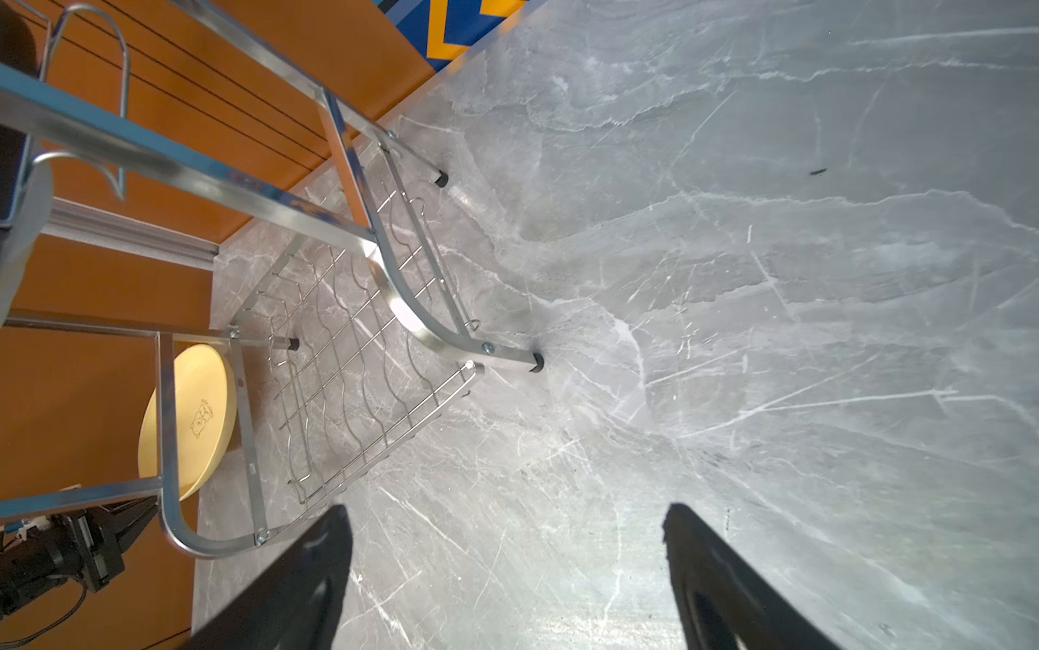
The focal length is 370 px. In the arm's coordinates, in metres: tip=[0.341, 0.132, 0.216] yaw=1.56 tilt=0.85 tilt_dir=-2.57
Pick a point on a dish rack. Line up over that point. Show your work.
Dish rack: pixel (355, 326)
Where the gripper would land: (653, 440)
Offset right in the picture ≈ -0.343 m
Offset up in the picture ≈ 0.113 m
Picture right, in the arm's axes = (cos(yaw), sin(yaw)) = (cos(1.56), sin(1.56)) = (0.011, 1.000)
Picture up, in the arm's axes = (-sin(yaw), cos(yaw)) = (-1.000, 0.011)
Move = offset right · picture right + offset up · picture up = -0.343 · (0.011, 1.000) + 0.113 · (-1.000, 0.011) = (-0.117, -0.342) m
Target = tip + move = (0.341, 0.132) + (-0.117, -0.342) = (0.224, -0.210) m
Distance to move = √((-0.117)² + (-0.342)²) = 0.361 m
Lined up already (within 0.02 m)? 0.361 ≥ 0.02, so no
